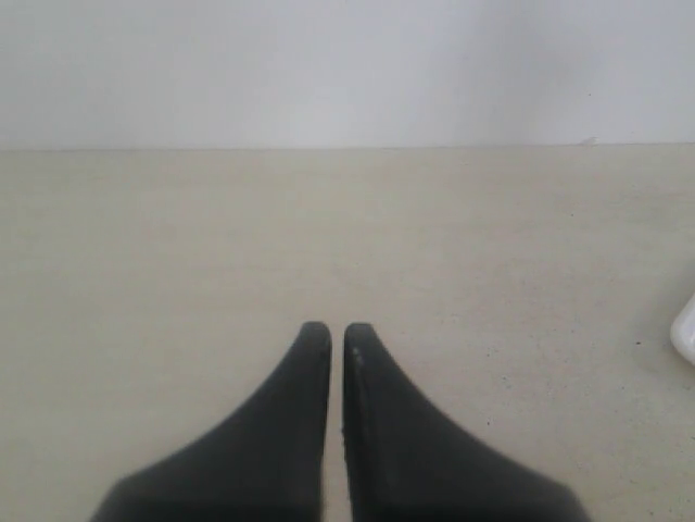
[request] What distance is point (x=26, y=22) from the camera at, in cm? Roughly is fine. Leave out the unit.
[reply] 56
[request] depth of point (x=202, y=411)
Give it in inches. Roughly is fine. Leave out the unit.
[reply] 13
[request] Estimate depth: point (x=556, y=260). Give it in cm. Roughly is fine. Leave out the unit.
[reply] 47
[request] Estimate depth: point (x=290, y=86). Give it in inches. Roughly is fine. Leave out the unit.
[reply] 24
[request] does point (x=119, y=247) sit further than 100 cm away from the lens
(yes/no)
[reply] no
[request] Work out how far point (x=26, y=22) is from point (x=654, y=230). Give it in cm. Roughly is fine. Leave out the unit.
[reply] 66
